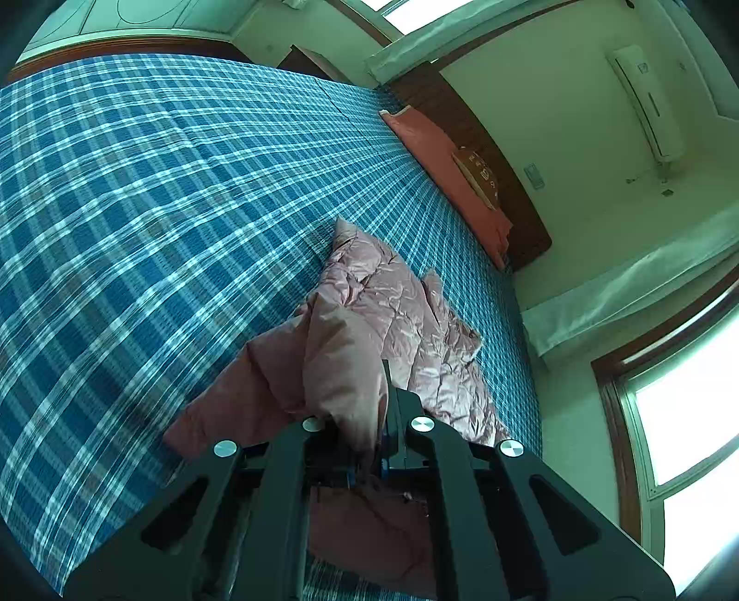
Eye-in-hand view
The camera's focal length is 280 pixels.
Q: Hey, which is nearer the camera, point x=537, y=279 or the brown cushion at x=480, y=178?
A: That would be the brown cushion at x=480, y=178.
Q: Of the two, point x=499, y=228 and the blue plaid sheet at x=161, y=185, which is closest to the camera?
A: Closer: the blue plaid sheet at x=161, y=185
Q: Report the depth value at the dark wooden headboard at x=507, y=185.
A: Maybe 1.60 m.
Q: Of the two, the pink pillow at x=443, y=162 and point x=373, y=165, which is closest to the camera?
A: The closer one is point x=373, y=165.
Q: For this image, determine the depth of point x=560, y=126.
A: Point x=560, y=126 sits about 1.32 m away.
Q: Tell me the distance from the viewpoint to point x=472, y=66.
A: The camera is 1.27 m from point x=472, y=66.
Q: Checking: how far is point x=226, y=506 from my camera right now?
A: Depth: 0.05 m.
